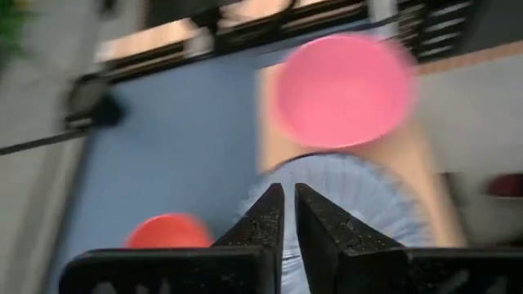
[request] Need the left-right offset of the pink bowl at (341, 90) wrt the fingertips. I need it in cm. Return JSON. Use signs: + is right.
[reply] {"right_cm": 8.9}
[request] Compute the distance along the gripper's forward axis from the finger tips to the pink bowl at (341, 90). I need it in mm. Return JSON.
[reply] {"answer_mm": 248}
